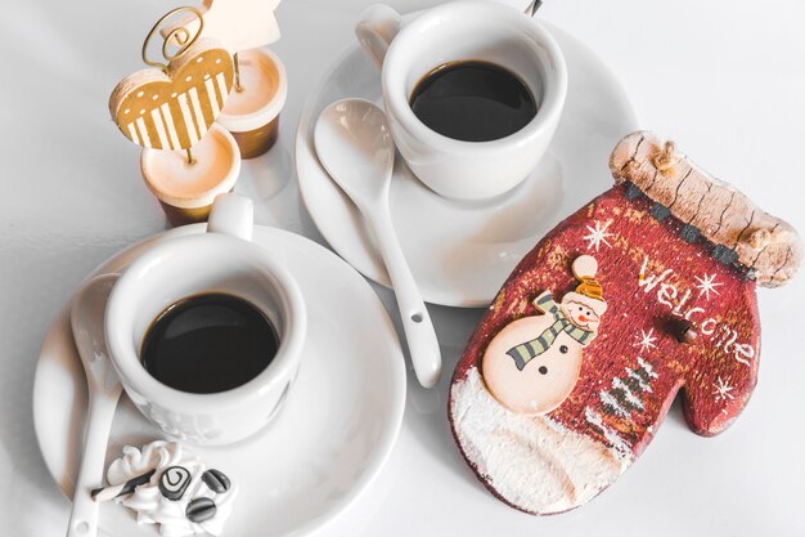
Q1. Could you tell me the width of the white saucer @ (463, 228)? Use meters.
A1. 0.124 m

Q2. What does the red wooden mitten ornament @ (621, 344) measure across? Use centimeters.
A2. That'd be about 9.0 cm.

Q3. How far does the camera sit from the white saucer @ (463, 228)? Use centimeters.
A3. I'd estimate 56.4 cm.

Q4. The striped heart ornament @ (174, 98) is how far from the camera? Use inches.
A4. Approximately 20.2 in.

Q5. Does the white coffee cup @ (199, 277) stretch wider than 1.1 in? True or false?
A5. true

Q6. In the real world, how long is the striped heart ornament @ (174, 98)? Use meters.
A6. Around 0.043 m, longest side.

